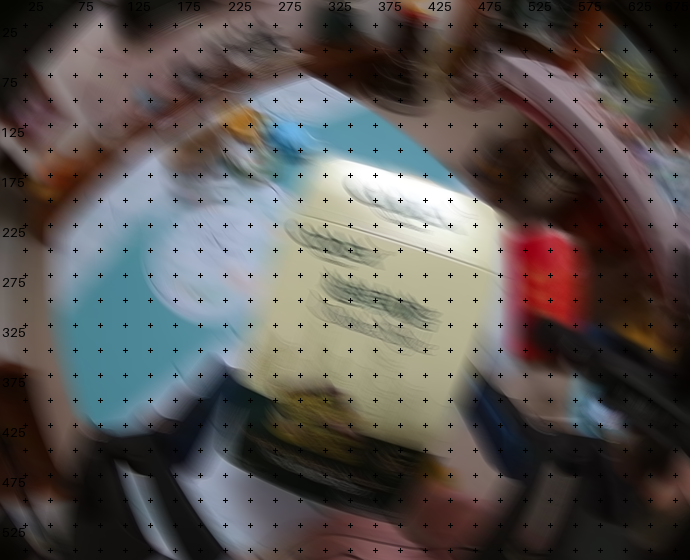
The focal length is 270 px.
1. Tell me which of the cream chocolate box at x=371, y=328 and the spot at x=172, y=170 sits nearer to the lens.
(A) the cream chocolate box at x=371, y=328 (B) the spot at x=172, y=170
A
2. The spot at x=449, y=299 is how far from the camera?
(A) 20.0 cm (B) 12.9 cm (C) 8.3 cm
C
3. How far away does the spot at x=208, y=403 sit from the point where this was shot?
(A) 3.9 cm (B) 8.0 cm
B
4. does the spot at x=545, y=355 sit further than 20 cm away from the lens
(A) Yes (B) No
B
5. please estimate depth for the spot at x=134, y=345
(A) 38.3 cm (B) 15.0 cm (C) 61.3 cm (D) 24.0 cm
D
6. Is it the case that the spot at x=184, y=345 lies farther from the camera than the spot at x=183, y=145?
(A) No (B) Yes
A
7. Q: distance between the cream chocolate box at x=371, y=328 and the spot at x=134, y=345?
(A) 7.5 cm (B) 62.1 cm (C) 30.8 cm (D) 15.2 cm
C
